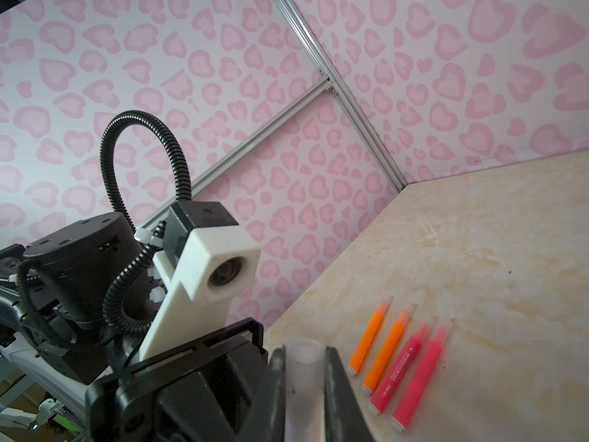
What margin of depth does pixel x=501, y=419 have over pixel x=231, y=353? Use a full sentence. -> Pixel x=501, y=419 is farther from the camera than pixel x=231, y=353 by 5.5 cm.
Find the distance between pixel x=529, y=251 and the camera. Tell me briefly. -> From the lens, pixel x=529, y=251 is about 30.9 cm away.
Give me the depth of pixel x=236, y=96. Use a full sentence. -> The distance between the camera and pixel x=236, y=96 comes out to 71.9 cm.
Give me the range from the camera to pixel x=402, y=319. Tell me briefly. -> The depth of pixel x=402, y=319 is 35.9 cm.
Pixel x=322, y=317 is how far from the camera? Use a full sentence. -> From the viewpoint of this photo, pixel x=322, y=317 is 51.9 cm away.
